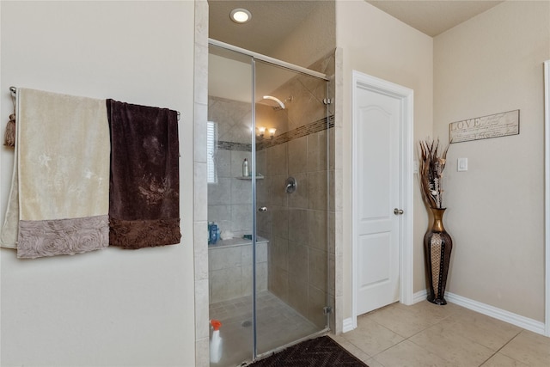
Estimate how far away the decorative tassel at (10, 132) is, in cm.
105.2
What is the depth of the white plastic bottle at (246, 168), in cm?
189.7
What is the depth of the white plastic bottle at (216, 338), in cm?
165.6
